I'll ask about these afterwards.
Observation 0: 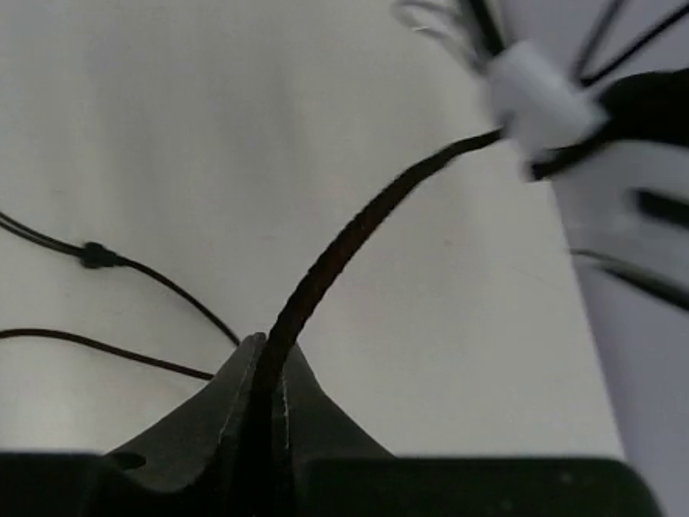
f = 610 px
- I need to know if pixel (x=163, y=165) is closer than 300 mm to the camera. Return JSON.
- {"result": false}
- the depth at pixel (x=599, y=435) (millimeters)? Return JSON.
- {"result_mm": 599}
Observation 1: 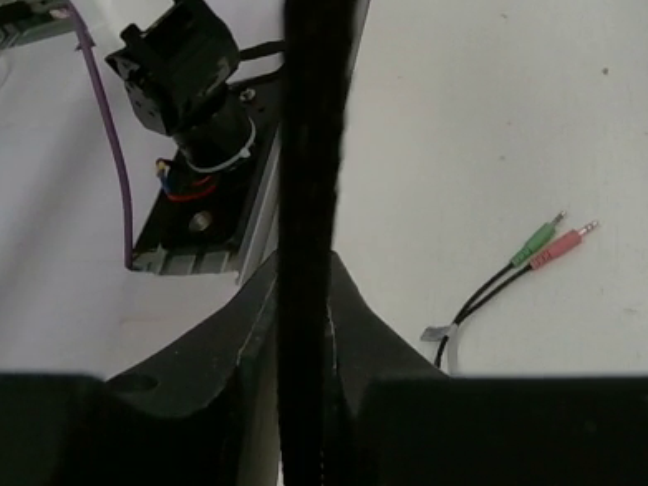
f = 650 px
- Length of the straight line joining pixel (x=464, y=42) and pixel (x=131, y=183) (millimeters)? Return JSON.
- {"result_mm": 325}
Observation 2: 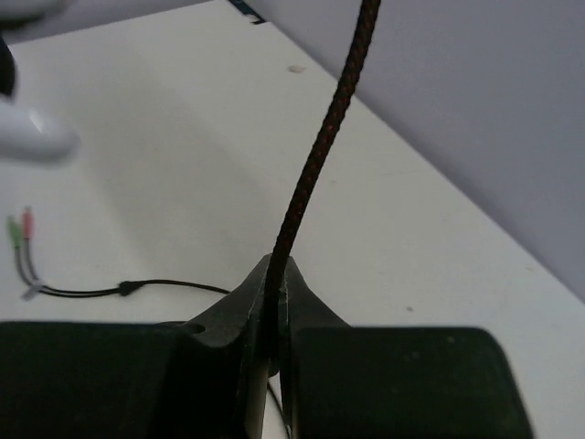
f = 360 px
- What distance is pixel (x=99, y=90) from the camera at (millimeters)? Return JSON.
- {"result_mm": 558}
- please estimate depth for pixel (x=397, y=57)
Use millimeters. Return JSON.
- {"result_mm": 551}
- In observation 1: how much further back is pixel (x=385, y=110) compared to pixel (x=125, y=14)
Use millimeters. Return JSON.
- {"result_mm": 104}
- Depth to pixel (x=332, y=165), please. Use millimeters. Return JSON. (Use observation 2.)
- {"result_mm": 547}
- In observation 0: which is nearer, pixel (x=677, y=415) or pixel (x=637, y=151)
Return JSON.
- {"result": "pixel (x=637, y=151)"}
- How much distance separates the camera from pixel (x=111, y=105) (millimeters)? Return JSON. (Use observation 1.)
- {"result_mm": 705}
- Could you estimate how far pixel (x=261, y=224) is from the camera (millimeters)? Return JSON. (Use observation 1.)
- {"result_mm": 504}
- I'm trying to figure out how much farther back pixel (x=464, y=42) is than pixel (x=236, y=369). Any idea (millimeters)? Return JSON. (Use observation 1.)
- {"result_mm": 461}
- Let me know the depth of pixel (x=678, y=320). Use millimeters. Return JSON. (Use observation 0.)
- {"result_mm": 575}
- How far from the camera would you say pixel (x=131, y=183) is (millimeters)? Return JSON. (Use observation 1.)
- {"result_mm": 599}
